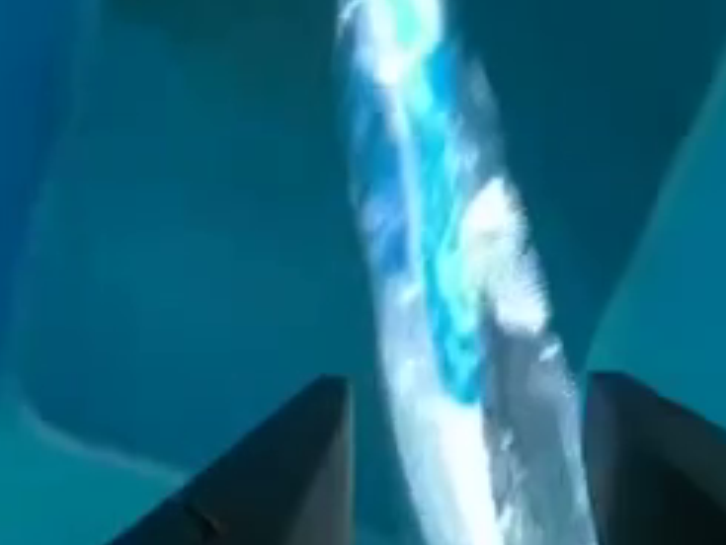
range the surface at column 454, row 350 to the surface at column 7, row 276	0.11 m
estimated depth of the surface at column 214, row 362	0.20 m
depth at the surface at column 7, row 276	0.19 m
